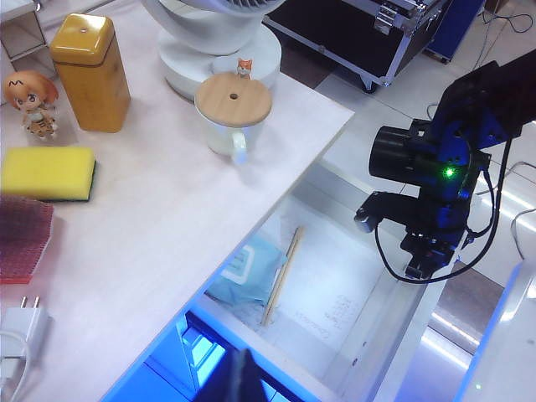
[request] Estimate how much forward motion is left before the fingertips draw even with the drawer located at (402,336).
[reply] 28 centimeters
[request] What's the sideways correction so the jaws line up with the drawer located at (402,336)?
[reply] right: 17 centimeters
